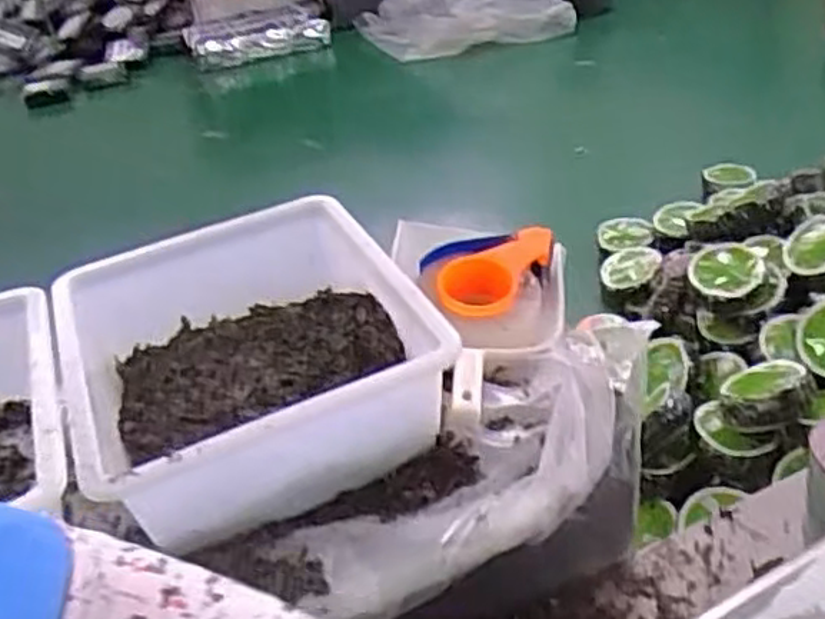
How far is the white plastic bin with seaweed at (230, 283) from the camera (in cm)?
80.1
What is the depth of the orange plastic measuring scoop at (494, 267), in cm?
94.6
